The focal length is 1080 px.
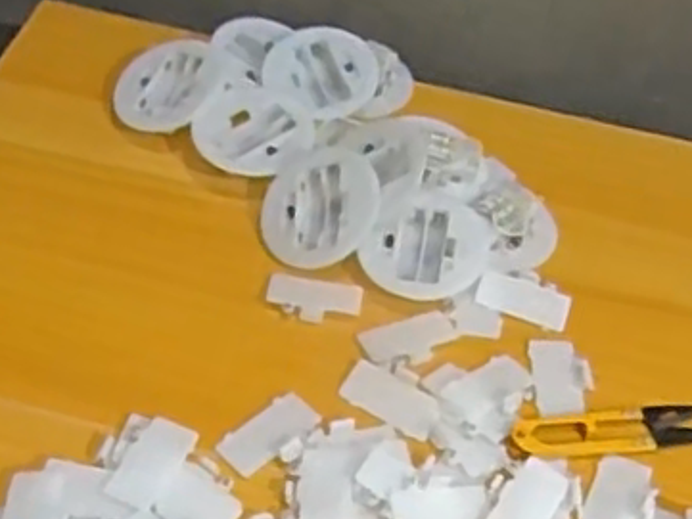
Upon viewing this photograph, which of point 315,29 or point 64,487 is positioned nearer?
point 64,487

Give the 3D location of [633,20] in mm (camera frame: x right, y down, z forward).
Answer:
(177, -147, 678)

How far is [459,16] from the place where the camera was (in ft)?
2.31

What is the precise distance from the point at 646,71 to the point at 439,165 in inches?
7.20

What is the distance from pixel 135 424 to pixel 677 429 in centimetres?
25.7

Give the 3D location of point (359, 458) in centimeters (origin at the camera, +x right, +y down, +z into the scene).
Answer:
(0.6, 9.0, 48.3)

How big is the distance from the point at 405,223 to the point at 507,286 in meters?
0.06

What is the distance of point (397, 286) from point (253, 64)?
0.579 ft

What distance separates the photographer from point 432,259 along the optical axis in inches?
22.23

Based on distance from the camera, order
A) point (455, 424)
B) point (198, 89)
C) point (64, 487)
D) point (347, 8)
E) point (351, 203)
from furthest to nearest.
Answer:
point (347, 8)
point (198, 89)
point (351, 203)
point (455, 424)
point (64, 487)

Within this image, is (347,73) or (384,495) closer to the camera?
(384,495)

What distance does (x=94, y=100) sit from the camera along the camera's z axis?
0.63 meters

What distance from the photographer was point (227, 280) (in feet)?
1.82

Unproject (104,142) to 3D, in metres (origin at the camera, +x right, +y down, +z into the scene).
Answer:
(-0.137, -0.066, 0.610)

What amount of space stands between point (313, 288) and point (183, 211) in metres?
0.09

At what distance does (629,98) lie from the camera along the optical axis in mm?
719

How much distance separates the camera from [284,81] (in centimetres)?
63.8

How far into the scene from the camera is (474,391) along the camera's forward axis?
0.52m

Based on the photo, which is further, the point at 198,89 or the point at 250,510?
the point at 198,89

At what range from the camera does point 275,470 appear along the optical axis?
0.48 metres

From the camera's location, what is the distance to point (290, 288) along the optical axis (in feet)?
1.82

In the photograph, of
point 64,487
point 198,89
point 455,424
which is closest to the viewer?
point 64,487

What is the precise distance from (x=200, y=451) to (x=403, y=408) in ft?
0.32
